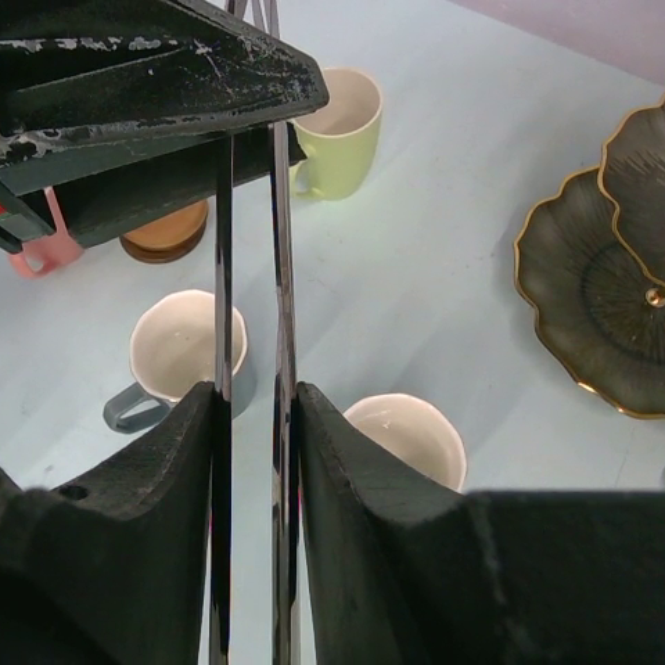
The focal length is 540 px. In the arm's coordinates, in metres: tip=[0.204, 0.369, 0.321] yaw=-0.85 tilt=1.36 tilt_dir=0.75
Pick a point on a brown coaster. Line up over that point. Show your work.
Brown coaster: at (168, 233)
Going straight down, the gripper lands at: (318, 535)
Gap right in the picture ≈ -0.125 m
Gap up in the picture ≈ 0.267 m
Picture right, in the arm's axes = (cos(yaw), sin(yaw)) = (cos(-0.85), sin(-0.85)) = (0.660, -0.751)
Picture up, in the arm's axes = (-sin(yaw), cos(yaw)) = (0.751, 0.660)
Move = gap right × picture right + gap up × picture up = -0.125 × (0.660, -0.751) + 0.267 × (0.751, 0.660) = (0.118, 0.270) m
Target = tip + move = (0.204, 0.369) + (0.118, 0.270) = (0.322, 0.639) m
Distance to move = √(0.118² + 0.270²) = 0.295 m
Already lined up (within 0.02 m)? 0.295 ≥ 0.02, so no
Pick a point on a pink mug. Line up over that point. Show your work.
Pink mug: at (49, 252)
Going straight down, the gripper lands at: (318, 535)
Gap right in the picture ≈ -0.237 m
Gap up in the picture ≈ 0.251 m
Picture right, in the arm's axes = (cos(yaw), sin(yaw)) = (cos(-0.85), sin(-0.85)) = (0.660, -0.751)
Picture up, in the arm's axes = (-sin(yaw), cos(yaw)) = (0.751, 0.660)
Move = gap right × picture right + gap up × picture up = -0.237 × (0.660, -0.751) + 0.251 × (0.751, 0.660) = (0.032, 0.344) m
Target = tip + move = (0.204, 0.369) + (0.032, 0.344) = (0.236, 0.713) m
Distance to move = √(0.032² + 0.344²) = 0.345 m
Already lined up (within 0.02 m)? 0.345 ≥ 0.02, so no
